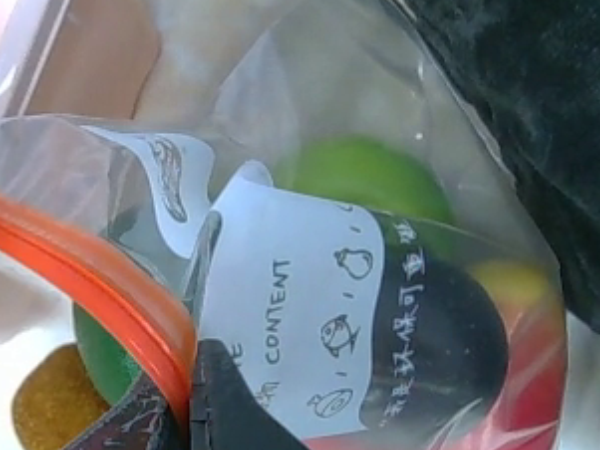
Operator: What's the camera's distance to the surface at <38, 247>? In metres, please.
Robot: Maybe 0.131 metres.
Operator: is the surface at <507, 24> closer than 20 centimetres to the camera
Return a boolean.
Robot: False
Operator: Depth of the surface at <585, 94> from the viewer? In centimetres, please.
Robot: Estimated at 22.5 centimetres.
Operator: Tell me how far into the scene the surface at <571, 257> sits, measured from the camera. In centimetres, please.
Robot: The surface at <571, 257> sits about 28.3 centimetres away.
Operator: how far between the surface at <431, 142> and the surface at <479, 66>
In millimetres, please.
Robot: My estimate is 76 millimetres.
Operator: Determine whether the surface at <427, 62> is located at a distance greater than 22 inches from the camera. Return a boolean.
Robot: False
